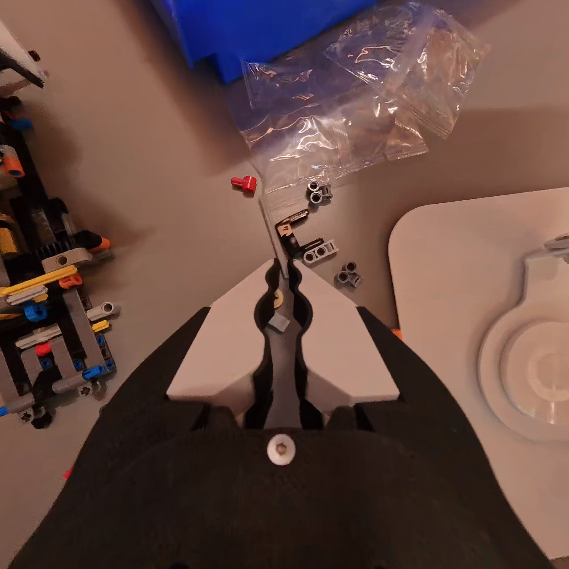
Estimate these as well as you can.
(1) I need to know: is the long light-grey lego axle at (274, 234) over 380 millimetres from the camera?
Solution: No.
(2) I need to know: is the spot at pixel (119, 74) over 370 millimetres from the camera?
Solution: No.
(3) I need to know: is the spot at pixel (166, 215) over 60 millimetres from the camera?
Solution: Yes.
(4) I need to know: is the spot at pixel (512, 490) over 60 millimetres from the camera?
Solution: Yes.
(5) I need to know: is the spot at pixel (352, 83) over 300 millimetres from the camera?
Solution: No.
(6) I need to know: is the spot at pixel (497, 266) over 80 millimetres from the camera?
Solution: Yes.
